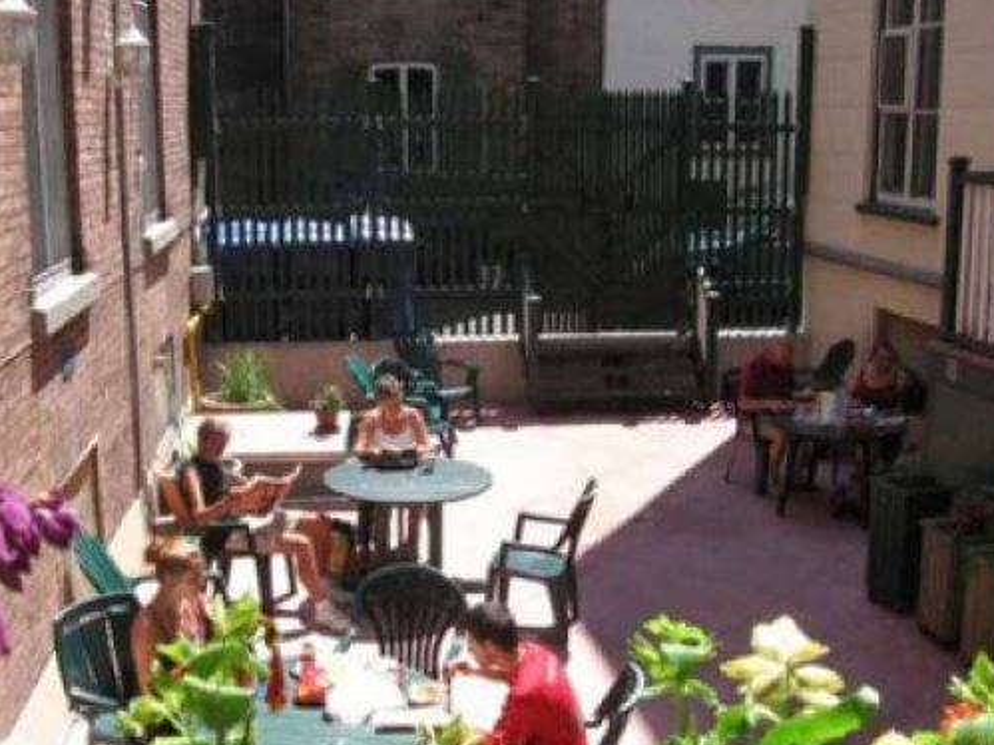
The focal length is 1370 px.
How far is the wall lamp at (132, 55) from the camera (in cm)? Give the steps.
Opposite edges: (132, 22), (132, 80)
True size: about 37.3 cm
Size in pixels = 80 - 22 = 58 px
Distance from the camera = focal length * true size / size in pixels = 1370 * 37.3 / 58 = 881.1 cm
